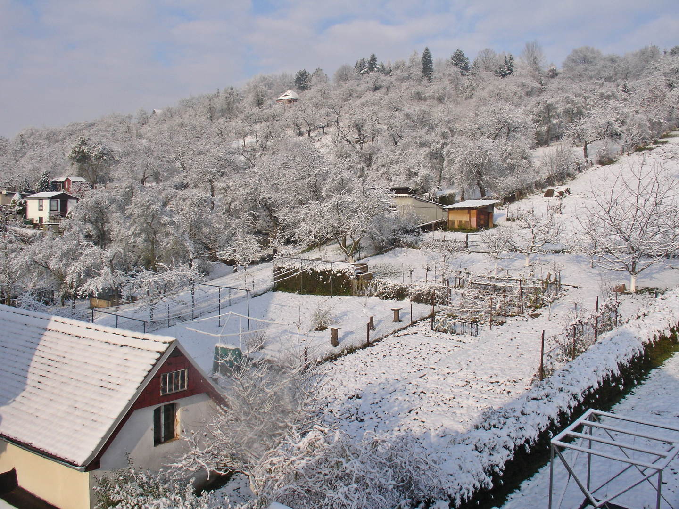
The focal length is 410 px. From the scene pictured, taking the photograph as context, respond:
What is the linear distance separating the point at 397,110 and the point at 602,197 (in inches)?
1370

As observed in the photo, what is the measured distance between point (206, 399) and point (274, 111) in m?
72.3

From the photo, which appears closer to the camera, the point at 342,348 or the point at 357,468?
the point at 357,468

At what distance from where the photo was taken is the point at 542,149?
176 feet

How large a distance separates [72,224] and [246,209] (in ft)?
44.0

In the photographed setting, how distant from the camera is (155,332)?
21.0 meters

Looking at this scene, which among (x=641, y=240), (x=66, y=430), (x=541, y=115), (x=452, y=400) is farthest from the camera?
(x=541, y=115)

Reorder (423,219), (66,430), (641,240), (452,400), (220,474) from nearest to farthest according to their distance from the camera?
(66,430) < (220,474) < (452,400) < (641,240) < (423,219)

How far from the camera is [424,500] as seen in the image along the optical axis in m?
7.14

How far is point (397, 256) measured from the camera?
1152 inches

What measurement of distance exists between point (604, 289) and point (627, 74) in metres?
79.3

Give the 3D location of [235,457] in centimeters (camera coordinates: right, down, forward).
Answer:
(-208, 406, 828)

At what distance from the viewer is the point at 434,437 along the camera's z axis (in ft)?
34.0

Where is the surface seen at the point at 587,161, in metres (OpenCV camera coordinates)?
(26.75, -10.03, 44.56)

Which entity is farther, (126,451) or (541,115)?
(541,115)

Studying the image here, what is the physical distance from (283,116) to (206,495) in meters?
71.5

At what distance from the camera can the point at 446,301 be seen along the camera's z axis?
68.7 ft

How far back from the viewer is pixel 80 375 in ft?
29.8

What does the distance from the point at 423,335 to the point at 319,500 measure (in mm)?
12440

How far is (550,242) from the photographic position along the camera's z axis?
25.5 meters

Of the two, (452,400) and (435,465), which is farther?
(452,400)

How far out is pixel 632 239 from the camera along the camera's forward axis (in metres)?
20.8

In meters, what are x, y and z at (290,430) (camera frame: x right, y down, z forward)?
(-0.89, 3.20, 7.55)
